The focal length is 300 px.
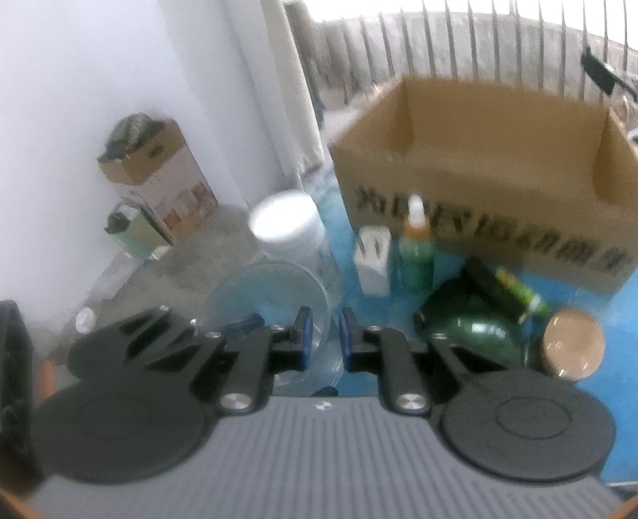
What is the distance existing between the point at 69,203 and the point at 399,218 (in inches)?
61.89

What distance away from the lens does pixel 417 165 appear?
21.4 cm

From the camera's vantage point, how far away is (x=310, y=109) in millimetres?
1218

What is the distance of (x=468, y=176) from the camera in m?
0.193

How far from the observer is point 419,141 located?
425 millimetres

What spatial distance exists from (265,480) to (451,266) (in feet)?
0.923

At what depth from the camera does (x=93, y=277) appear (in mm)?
1282

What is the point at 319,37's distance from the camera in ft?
6.400

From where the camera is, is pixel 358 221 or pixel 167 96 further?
pixel 167 96

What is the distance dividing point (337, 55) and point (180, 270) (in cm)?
194.8

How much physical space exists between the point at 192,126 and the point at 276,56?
1.425 ft

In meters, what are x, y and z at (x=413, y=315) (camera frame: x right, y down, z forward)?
(0.080, 0.062, 0.253)

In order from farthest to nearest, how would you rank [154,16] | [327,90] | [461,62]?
[327,90], [461,62], [154,16]

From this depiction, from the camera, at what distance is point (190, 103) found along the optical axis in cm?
94.5

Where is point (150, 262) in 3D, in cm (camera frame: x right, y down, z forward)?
(-84.0, 8.0, 126.2)

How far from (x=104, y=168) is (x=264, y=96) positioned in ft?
2.776

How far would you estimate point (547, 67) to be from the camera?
1.220m

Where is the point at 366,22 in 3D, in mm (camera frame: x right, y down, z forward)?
(304, -1610, 1687)

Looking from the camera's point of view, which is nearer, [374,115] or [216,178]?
[374,115]

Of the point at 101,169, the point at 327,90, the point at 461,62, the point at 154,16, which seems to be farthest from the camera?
the point at 327,90

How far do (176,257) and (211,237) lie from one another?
192 millimetres

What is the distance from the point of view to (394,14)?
1541 millimetres

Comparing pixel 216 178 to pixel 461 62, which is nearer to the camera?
pixel 216 178
